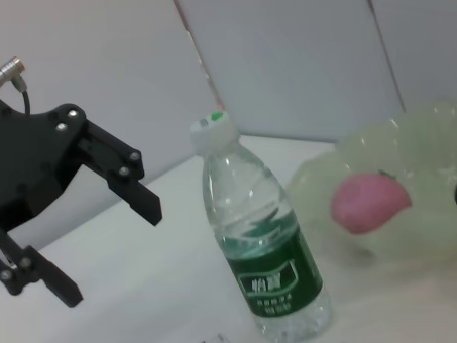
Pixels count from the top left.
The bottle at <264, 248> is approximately 5.8 cm in width.
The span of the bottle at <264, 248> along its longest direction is 17.9 cm.
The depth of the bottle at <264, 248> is 42.2 cm.
